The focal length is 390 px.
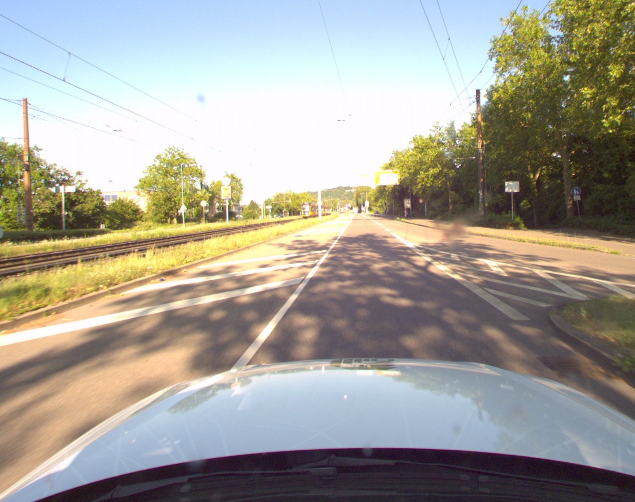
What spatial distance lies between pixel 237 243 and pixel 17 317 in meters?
10.7

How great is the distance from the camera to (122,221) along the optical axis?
68377 mm

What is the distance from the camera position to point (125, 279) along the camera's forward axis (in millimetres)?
8704

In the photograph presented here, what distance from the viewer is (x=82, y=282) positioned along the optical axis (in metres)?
8.01

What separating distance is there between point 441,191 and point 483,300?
2195 inches

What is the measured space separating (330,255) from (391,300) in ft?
23.4

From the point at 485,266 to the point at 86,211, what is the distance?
58006 mm

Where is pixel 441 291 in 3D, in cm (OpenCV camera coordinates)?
(234, 74, 722)

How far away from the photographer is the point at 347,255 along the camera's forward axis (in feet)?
45.1

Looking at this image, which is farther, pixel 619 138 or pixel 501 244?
pixel 619 138

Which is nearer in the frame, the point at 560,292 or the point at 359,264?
the point at 560,292

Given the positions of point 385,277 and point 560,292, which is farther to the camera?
point 385,277

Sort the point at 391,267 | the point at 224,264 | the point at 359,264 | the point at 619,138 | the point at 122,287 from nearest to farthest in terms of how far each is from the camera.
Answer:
the point at 122,287 < the point at 391,267 < the point at 359,264 < the point at 224,264 < the point at 619,138

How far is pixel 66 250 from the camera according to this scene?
61.4 ft

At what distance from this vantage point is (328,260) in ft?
41.0

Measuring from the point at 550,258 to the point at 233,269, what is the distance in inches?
384

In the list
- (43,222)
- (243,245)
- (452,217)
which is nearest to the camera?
(243,245)

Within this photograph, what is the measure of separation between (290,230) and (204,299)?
20.5 m

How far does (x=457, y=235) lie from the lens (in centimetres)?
2260

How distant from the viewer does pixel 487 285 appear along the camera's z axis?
7.62 meters

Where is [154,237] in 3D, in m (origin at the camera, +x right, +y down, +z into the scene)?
(-10.34, -1.01, 26.73)

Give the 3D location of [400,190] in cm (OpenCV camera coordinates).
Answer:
(1538, -1089, 6983)

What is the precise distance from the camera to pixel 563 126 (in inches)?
937
